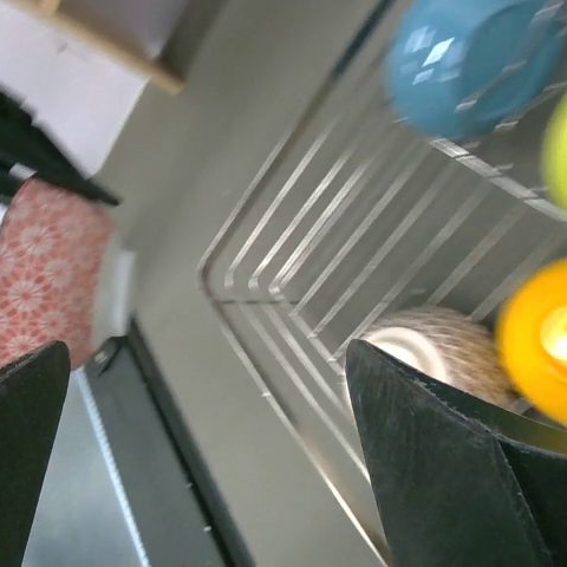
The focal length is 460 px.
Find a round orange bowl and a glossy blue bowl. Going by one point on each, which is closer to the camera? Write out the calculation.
Round orange bowl: at (547, 321), depth: about 25.5 cm
Glossy blue bowl: at (453, 44), depth: about 28.8 cm
Compare the depths: 25.5 < 28.8
Closer to the camera: round orange bowl
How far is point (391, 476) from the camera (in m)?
0.112
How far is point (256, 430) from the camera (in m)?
0.483
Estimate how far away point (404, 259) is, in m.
0.397
